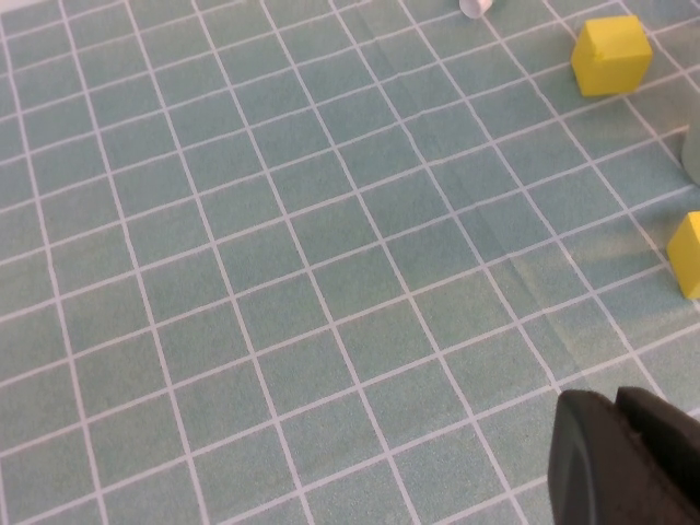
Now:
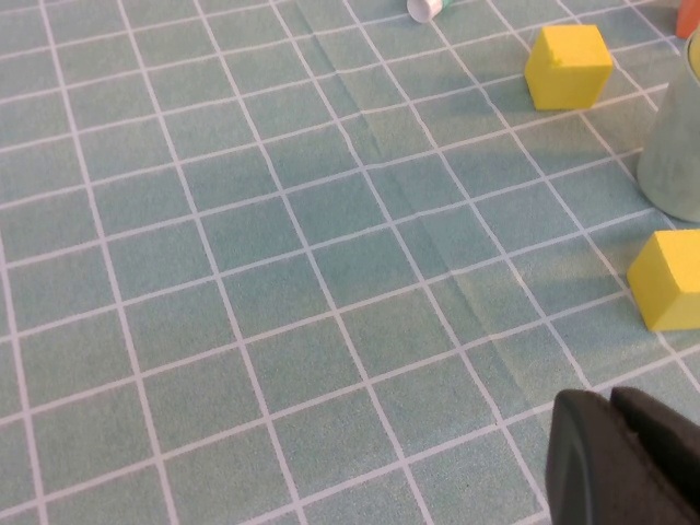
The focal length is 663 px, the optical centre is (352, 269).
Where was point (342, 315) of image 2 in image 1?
[415, 297]
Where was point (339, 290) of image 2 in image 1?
[411, 276]
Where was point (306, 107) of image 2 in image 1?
[373, 111]
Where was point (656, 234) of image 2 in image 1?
[689, 215]
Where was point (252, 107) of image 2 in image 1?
[325, 115]
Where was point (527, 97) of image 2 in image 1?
[574, 85]
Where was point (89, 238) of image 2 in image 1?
[202, 242]
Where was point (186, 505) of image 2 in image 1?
[300, 457]
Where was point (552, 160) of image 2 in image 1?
[599, 144]
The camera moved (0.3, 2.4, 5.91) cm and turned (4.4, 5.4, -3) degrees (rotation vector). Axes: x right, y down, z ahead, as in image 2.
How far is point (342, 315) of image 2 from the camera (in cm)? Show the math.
Match in image 1: (415, 297)
Lens distortion: small
Without the rotation = (415, 297) rotated by (-4.4, -5.4, 3) degrees = (350, 350)
Shift in y = 350 - 315 = 35 px
Pixels from centre = 350 - 269 = 81 px
Depth = (focal length · move down - pixels from centre · move ahead) / shift = (663 · 2.4 - 81 · 5.91) / 35 = (1591.2 - 478.71) / 35 = 1112.49 / 35 = 31.8 cm
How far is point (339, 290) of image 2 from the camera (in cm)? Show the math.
Match in image 1: (411, 276)
Lens distortion: small
Without the rotation = (411, 276) rotated by (-4.4, -5.4, 3) degrees = (347, 328)
Shift in y = 328 - 290 = 38 px
Pixels from centre = 328 - 269 = 59 px
Depth = (focal length · move down - pixels from centre · move ahead) / shift = (663 · 2.4 - 59 · 5.91) / 38 = (1591.2 - 348.69) / 38 = 1242.51 / 38 = 32.7 cm
